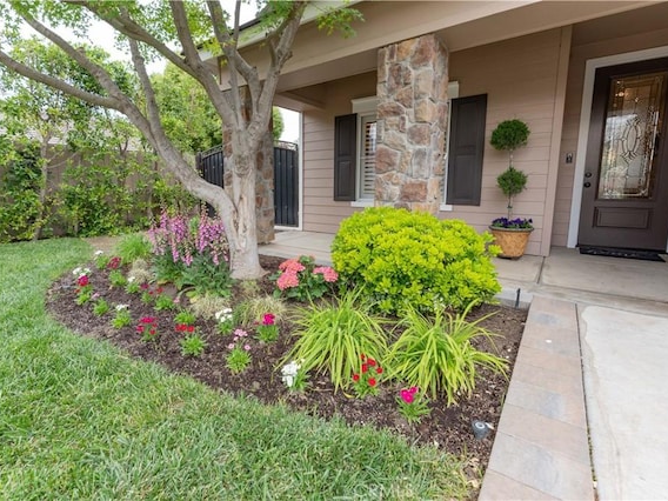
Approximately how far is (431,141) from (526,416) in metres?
2.34

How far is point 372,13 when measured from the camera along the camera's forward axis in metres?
3.12

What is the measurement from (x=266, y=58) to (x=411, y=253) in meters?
3.18

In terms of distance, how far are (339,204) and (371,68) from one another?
2.52 metres

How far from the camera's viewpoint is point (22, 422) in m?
1.53

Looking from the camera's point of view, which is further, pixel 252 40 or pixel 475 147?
pixel 475 147

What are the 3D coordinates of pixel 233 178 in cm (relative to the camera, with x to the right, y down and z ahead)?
(-96, -69, 326)

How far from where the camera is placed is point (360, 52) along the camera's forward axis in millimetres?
3335

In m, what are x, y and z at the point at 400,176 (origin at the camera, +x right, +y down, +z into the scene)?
(0.62, -0.69, 3.21)

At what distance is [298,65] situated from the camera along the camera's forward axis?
3806mm

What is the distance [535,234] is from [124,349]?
4.51m

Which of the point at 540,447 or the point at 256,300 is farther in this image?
the point at 256,300

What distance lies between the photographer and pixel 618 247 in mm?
4472

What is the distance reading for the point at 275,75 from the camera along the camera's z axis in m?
3.04

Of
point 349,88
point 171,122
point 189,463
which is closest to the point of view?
point 189,463

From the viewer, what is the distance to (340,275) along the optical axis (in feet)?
9.19

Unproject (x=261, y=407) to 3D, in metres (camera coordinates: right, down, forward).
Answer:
(-0.35, 0.75, 1.64)

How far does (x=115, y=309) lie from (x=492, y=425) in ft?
9.20

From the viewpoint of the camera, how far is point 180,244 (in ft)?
10.7

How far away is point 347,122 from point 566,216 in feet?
11.5

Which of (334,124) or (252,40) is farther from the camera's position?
(334,124)

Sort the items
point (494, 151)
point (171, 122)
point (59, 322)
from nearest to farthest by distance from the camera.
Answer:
point (59, 322)
point (494, 151)
point (171, 122)

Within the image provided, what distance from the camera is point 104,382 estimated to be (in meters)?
1.83
